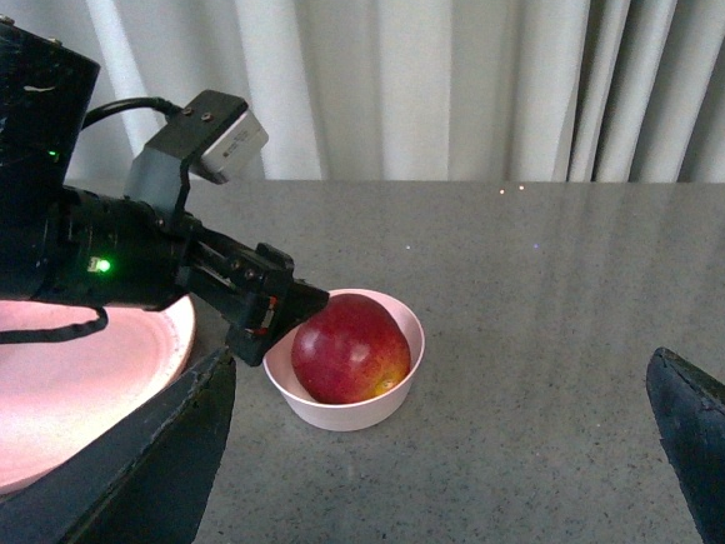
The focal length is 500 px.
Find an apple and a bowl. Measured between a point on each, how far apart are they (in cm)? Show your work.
Apple: pixel (351, 355), depth ≈ 34.1 cm
Bowl: pixel (338, 418), depth ≈ 35.0 cm
Gap across the image ≈ 4.7 cm
Depth gap = 35.0 − 34.1 = 0.9 cm
Straight-line distance = √(gap across the image² + depth gap²) = √(4.7² + 0.9²) = 4.8 cm
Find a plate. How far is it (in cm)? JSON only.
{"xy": [65, 390], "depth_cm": 39.0}
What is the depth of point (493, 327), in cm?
45.8
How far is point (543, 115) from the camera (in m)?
0.636
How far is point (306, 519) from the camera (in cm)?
31.0
